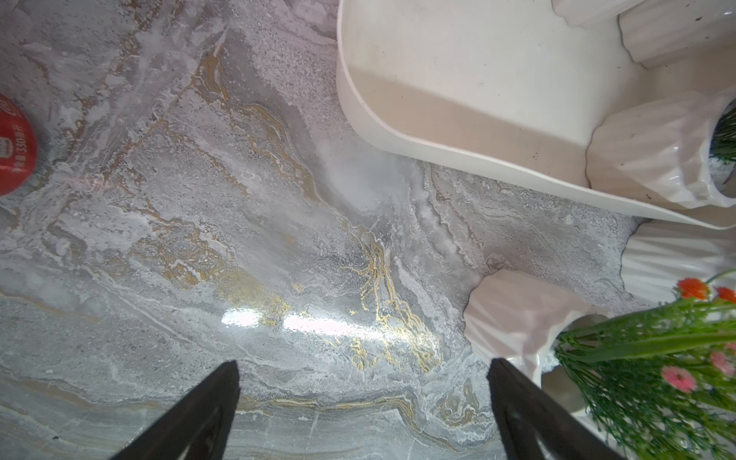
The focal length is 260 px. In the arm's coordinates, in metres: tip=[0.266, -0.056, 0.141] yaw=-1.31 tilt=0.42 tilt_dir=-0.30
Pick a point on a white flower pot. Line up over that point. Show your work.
White flower pot: pixel (650, 146)
Where the gripper would land: (331, 270)
Offset right in the picture ~ 0.256 m
Offset up in the picture ~ 0.096 m
Picture right, in the arm's axes = (cos(yaw), sin(yaw)) = (cos(-1.31), sin(-1.31)) = (0.258, -0.966)
Picture up, in the arm's axes = (-sin(yaw), cos(yaw)) = (0.966, 0.258)
Move = offset right * picture right + offset up * picture up = 0.256 * (0.258, -0.966) + 0.096 * (0.966, 0.258) = (0.159, -0.223) m
New position = tip + move = (0.266, -0.056) + (0.159, -0.223) = (0.425, -0.279) m
Length of the move = sqrt(0.159**2 + (-0.223)**2) = 0.274 m
Lined up to begin with (within 0.02 m)? 0.274 >= 0.02, so no
